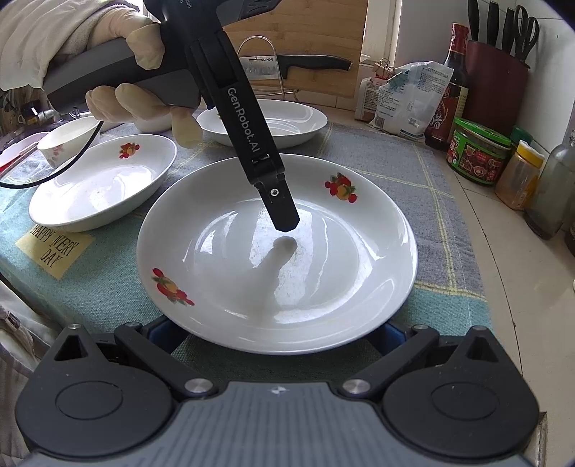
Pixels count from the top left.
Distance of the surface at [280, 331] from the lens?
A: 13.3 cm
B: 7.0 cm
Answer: A: 13.3 cm
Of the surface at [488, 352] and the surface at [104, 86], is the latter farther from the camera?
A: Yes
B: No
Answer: A: Yes
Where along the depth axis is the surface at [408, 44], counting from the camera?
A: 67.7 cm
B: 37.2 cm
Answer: B: 37.2 cm
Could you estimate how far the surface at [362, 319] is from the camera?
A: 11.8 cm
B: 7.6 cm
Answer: A: 11.8 cm
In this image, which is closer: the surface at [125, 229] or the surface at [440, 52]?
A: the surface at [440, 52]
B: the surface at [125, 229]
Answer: B: the surface at [125, 229]
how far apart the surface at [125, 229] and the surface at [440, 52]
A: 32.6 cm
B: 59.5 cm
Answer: B: 59.5 cm
